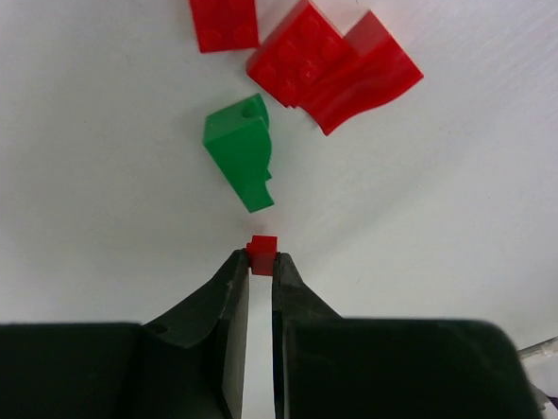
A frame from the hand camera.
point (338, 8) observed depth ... 100 mm
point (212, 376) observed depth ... 72 mm
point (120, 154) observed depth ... 127 mm
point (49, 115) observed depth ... 116 mm
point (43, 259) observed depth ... 162 mm
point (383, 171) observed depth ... 141 mm
